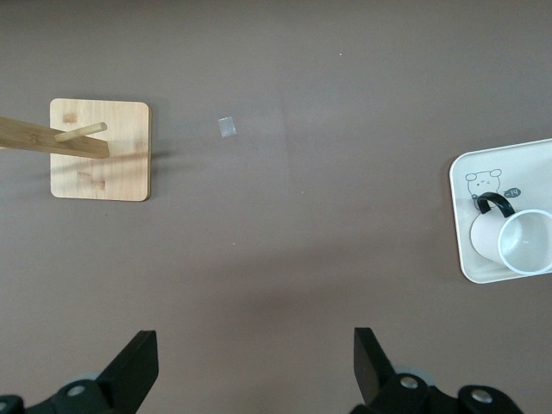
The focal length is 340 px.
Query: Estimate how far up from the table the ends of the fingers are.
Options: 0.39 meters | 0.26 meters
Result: 0.39 meters
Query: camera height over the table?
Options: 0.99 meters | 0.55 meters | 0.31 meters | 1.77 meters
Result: 0.55 meters
